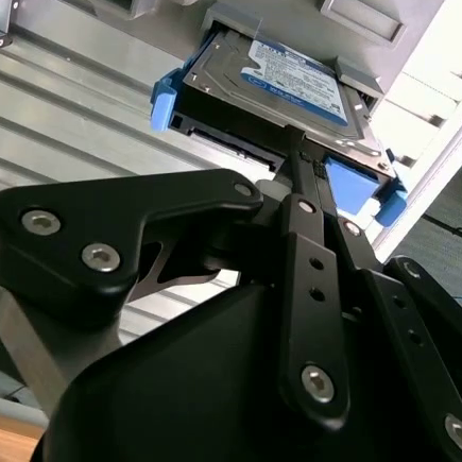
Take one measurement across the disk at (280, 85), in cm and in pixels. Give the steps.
Actual size: about 9.4 cm
Edge pixels: (204, 51), (367, 124)
Apparent size = sqrt((367 - 204)^2 + (124 - 51)^2) = 179 px
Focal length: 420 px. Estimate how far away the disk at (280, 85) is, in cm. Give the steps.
Distance from the camera = focal length * actual size / apparent size = 420 * 9.4 / 179 = 22.1 cm
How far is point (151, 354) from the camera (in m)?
0.064
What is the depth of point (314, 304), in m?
0.081
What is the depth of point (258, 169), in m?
0.362
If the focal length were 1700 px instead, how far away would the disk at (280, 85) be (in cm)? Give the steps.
Distance from the camera = focal length * actual size / apparent size = 1700 * 9.4 / 179 = 89.3 cm
